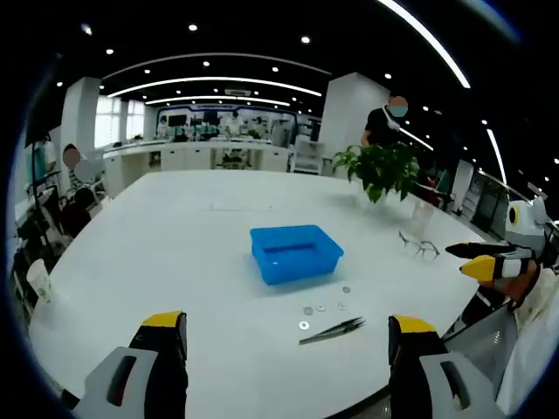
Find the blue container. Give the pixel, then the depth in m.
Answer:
[294,254], 0.439 m

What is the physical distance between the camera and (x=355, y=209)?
77.8 cm

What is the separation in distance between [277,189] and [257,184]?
0.149 m

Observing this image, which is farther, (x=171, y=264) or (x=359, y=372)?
(x=171, y=264)

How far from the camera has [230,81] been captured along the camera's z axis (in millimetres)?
3224

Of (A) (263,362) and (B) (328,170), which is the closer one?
(A) (263,362)

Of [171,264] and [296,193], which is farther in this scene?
[296,193]

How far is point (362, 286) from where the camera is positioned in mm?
355

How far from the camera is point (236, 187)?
3.054 feet

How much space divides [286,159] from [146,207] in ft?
7.829

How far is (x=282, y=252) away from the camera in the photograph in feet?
1.434

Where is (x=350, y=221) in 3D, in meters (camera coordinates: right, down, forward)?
(0.220, -0.022, 0.655)

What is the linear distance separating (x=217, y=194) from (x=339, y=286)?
699 millimetres

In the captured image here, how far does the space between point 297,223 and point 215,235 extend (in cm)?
26.0

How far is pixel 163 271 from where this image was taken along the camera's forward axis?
0.329 m

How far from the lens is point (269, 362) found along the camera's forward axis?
202 mm

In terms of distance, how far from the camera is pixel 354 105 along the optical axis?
275.9 centimetres

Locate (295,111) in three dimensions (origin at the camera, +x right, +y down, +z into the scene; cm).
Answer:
(14.3, -353.9, 482.5)
